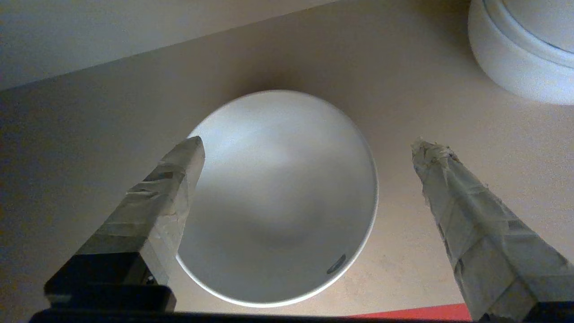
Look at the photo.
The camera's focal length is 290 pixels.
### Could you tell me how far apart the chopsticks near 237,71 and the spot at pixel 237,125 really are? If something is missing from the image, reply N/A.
N/A

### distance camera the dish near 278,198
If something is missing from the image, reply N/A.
It's roughly 20.3cm from the lens.

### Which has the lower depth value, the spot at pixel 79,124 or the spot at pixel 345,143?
The spot at pixel 345,143 is closest.

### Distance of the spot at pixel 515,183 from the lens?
Approximately 18.8cm.

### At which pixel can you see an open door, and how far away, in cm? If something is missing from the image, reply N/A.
N/A

